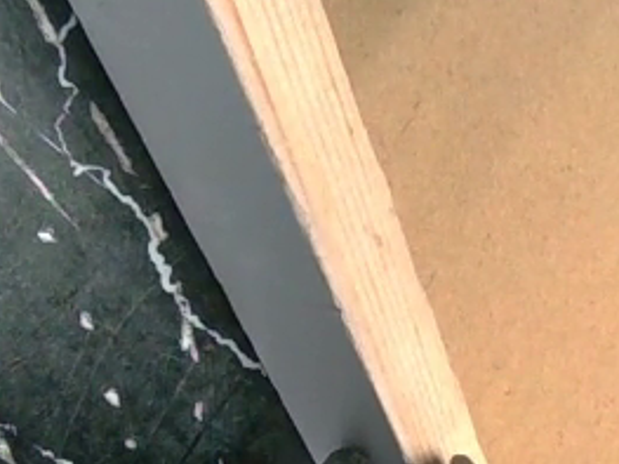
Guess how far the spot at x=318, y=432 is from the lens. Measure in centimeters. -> 14.5 centimeters
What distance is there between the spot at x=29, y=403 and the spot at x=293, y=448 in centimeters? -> 4.8 centimeters
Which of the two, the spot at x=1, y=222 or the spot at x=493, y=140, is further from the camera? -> The spot at x=493, y=140
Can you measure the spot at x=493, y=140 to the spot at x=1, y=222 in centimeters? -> 8.4 centimeters
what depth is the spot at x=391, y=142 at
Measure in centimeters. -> 14.4 centimeters
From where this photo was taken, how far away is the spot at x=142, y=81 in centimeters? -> 11.2 centimeters
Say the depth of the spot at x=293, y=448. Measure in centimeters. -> 14.9 centimeters
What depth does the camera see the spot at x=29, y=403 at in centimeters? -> 11.2 centimeters
